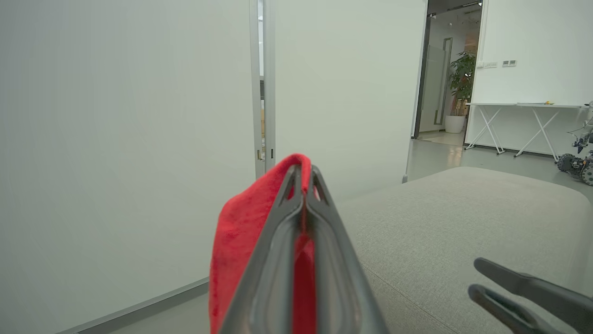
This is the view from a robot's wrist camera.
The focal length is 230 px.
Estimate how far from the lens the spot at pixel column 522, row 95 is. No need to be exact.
277 centimeters.

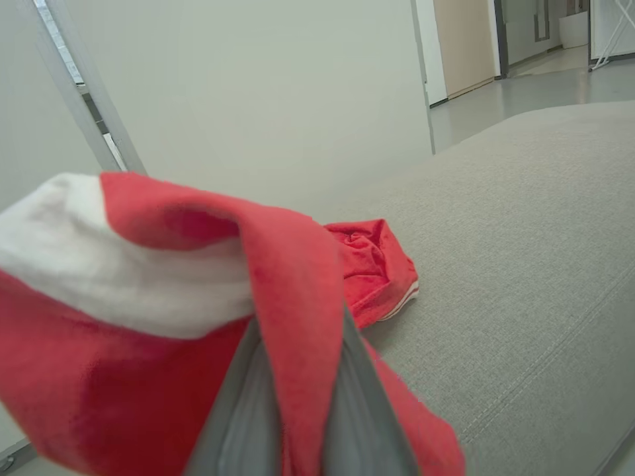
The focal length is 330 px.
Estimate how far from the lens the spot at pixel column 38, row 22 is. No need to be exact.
58 centimeters.

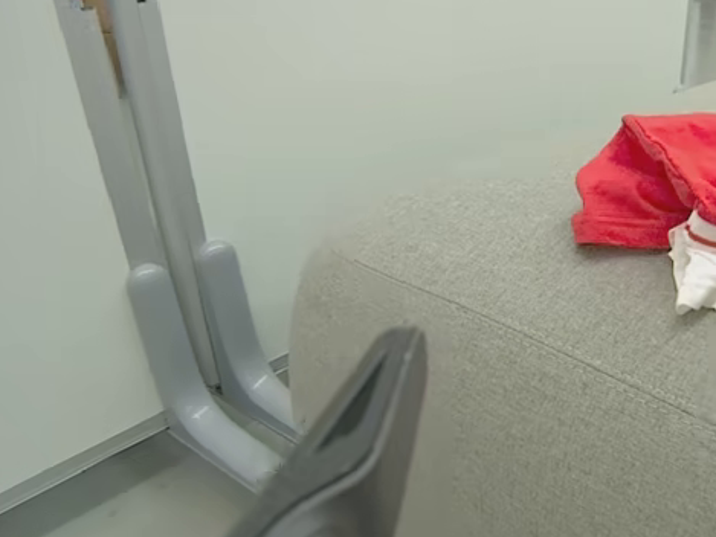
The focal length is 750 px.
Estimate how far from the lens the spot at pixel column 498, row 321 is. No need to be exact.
43 centimeters.

